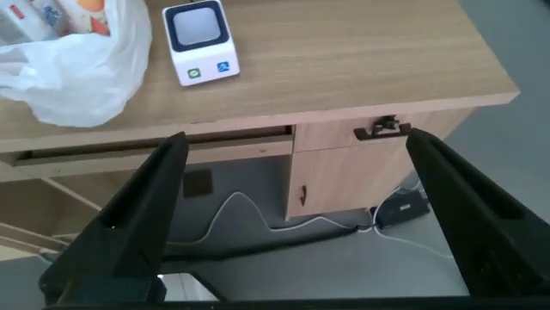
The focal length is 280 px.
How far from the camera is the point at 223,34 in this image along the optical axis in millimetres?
401

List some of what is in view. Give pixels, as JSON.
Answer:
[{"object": "floor", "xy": [344, 250]}, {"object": "black handle", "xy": [382, 127]}]

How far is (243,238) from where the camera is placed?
36.48 inches

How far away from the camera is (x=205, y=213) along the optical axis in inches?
37.21

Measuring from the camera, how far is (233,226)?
94.1cm

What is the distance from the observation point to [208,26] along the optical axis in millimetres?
416
